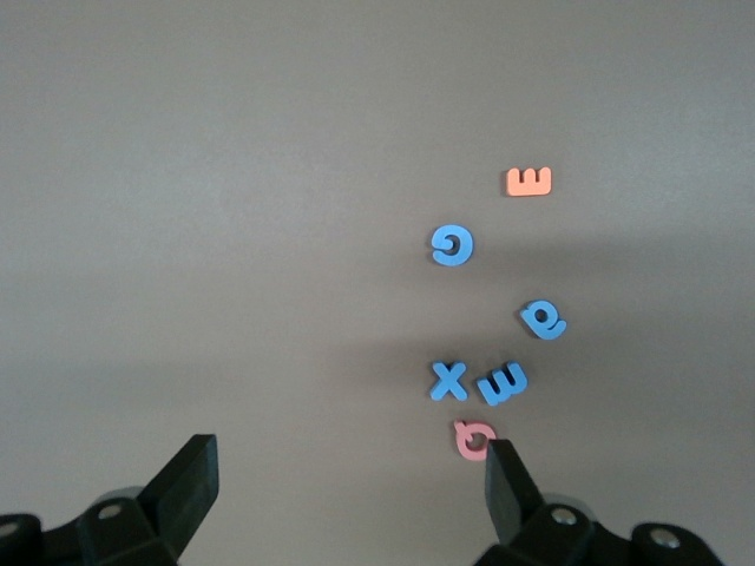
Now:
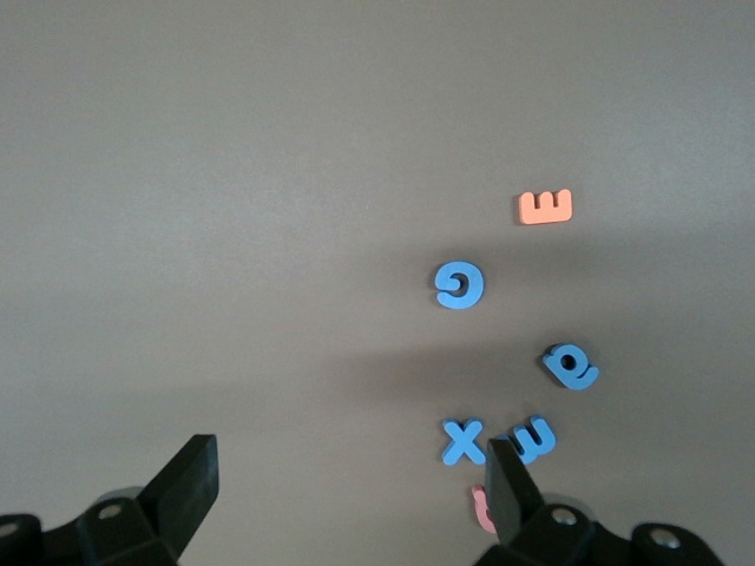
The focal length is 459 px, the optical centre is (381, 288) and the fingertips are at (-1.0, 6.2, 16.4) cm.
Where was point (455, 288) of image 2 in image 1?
[448, 248]
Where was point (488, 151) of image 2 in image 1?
[483, 131]
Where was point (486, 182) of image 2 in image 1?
[479, 158]
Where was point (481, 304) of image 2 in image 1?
[470, 263]
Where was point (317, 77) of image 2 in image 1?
[339, 58]
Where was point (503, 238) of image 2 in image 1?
[491, 207]
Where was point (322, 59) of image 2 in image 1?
[344, 43]
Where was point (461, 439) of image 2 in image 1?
[447, 378]
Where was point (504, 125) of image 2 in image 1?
[497, 109]
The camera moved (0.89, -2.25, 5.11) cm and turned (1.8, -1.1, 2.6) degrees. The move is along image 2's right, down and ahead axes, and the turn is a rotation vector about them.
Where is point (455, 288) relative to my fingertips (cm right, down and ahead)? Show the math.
Match in image 1: (448, 248)
Lens distortion: small
Without the rotation = (448, 248) rotated by (-1.8, 1.1, -2.6) degrees = (455, 259)
Parallax in y = 259 - 288 = -29 px
Pixels from centre = 259 - 288 = -29 px
Depth = (focal length · move down - pixels from centre · move ahead) / parallax = (459 · (-2.25) - (-29) · 5.11) / (-29) = (-1032.75 - (-148.19)) / (-29) = -884.56 / (-29) = 30.5 cm
Right of the camera = (x - centre x) · depth / focal length = (455 - 381) · 30.5 / 459 = 4.9 cm
Down from the camera = (y - centre y) · depth / focal length = (288 - 288) · 30.5 / 459 = 0.0 cm
From the fingertips = (right, down, depth) - fingertips = (4.9, 0.0, 30.5) - (-1.0, 6.2, 16.4) = (5.9, -6.2, 14.1) cm
Between the fingers? no
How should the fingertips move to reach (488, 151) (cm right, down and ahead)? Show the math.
Match in image 1: (483, 131)
Lens distortion: small
Without the rotation = (483, 131) rotated by (-1.8, 1.1, -2.6) degrees = (484, 142)
Parallax in y = 142 - 151 = -9 px, too small to triangulate
Estimated depth ≈ 29.9 cm
Right of the camera = (x - centre x) · depth / focal length = (488 - 381) · 29.9 / 459 = 7.0 cm
Down from the camera = (y - centre y) · depth / focal length = (151 - 288) · 29.9 / 459 = -8.9 cm
From the fingertips = (right, down, depth) - fingertips = (7.0, -8.9, 29.9) - (-1.0, 6.2, 16.4) = (8.0, -15.1, 13.5) cm
Between the fingers? no
